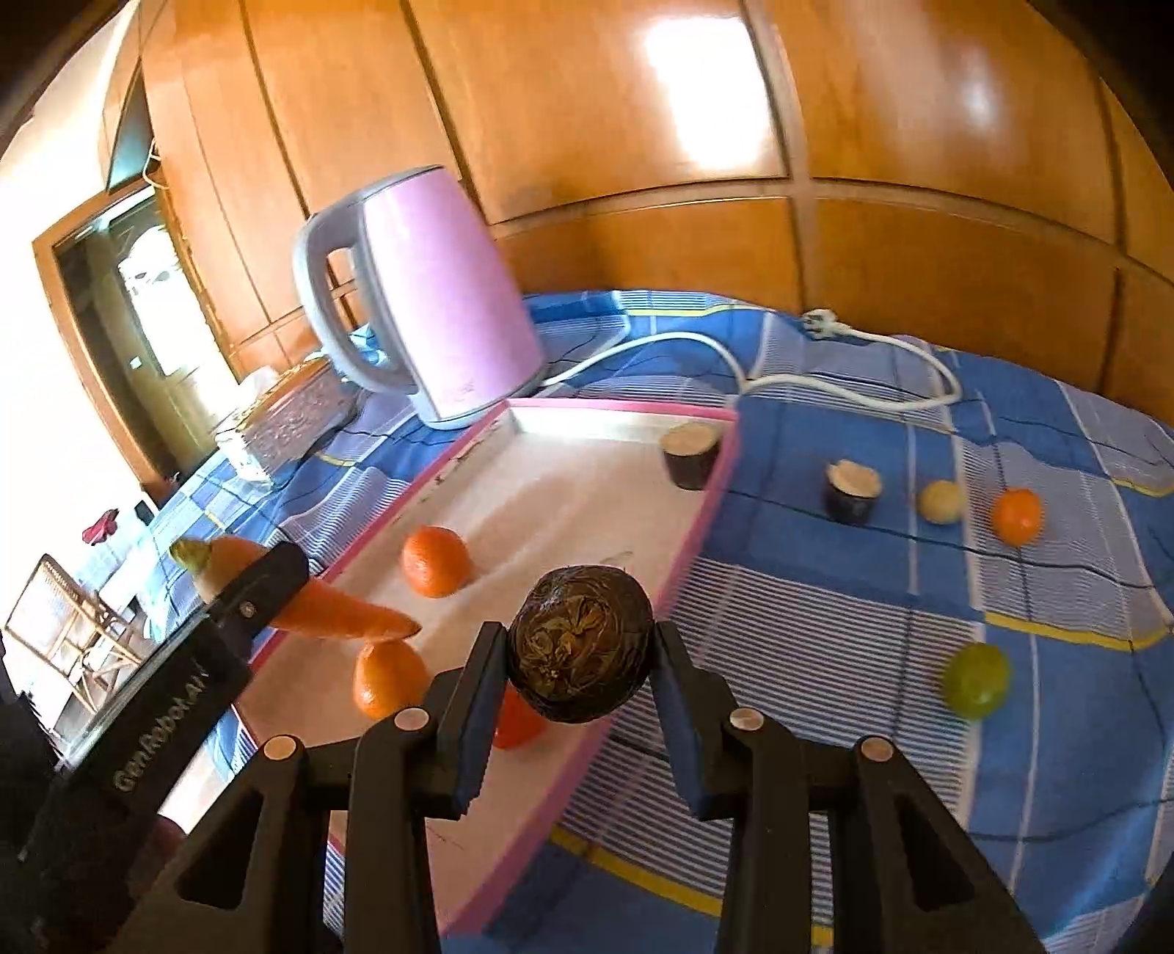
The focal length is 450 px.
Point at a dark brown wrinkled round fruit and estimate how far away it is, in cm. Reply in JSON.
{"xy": [580, 642], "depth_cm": 10.5}
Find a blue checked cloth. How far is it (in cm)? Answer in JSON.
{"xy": [844, 624], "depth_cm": 17.7}
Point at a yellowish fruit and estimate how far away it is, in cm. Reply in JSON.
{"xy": [941, 502], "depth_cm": 19.2}
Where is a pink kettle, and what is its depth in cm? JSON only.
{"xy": [433, 293], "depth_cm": 33.1}
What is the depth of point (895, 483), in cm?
22.5
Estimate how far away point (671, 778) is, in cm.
14.7
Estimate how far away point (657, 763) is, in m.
0.15
